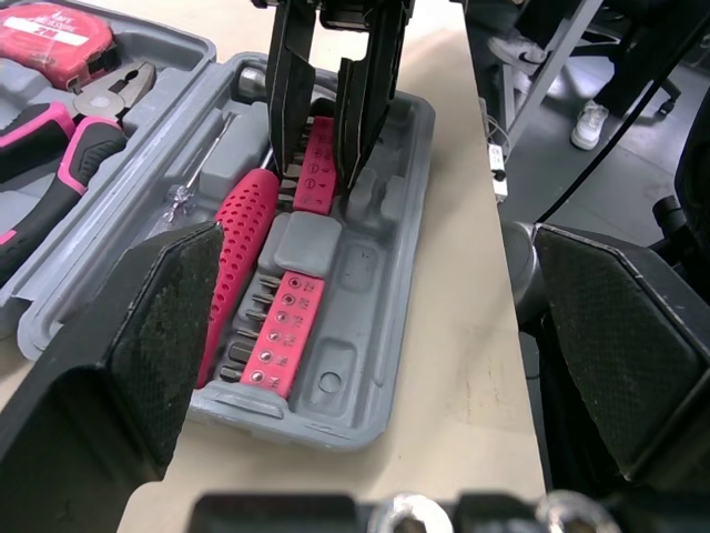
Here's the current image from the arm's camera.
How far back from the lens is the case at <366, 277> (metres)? 0.179
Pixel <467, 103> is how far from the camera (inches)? 11.7
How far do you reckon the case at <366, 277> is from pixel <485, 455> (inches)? 3.1
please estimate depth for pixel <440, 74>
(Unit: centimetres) 32.4
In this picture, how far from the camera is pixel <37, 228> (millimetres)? 163
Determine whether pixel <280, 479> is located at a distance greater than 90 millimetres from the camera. Yes
